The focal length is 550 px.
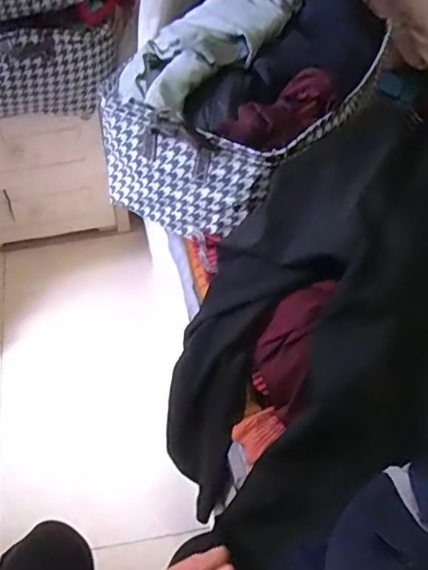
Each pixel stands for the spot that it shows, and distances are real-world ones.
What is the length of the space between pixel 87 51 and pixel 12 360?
749 mm

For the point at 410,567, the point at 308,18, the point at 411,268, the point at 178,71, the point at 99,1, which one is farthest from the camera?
the point at 99,1

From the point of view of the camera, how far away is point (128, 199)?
0.859 meters

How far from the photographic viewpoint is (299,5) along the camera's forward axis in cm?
89.4

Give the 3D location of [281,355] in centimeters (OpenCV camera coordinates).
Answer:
(7.3, 7.8, 62.2)

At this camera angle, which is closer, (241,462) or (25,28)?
(241,462)

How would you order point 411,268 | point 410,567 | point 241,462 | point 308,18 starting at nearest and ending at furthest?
point 410,567
point 411,268
point 241,462
point 308,18

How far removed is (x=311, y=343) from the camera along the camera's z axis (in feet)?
1.964

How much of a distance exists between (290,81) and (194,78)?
133 mm

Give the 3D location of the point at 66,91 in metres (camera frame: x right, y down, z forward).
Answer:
(-0.299, -0.394, 1.076)

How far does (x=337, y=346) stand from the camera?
57.7 cm

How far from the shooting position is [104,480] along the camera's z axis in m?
1.236

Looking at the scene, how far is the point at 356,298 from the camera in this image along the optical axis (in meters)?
0.569

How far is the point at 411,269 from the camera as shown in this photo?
56.6 cm

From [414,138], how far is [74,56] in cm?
68.8

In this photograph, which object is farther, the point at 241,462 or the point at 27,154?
the point at 27,154

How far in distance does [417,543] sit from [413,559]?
2.2 cm

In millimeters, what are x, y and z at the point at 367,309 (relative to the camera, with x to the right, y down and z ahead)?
(151, 24, 568)

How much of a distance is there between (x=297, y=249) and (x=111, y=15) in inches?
29.05

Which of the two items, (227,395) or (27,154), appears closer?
(227,395)

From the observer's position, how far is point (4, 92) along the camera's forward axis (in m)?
1.019

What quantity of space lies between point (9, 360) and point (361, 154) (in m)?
1.015

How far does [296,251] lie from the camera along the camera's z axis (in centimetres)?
61.9
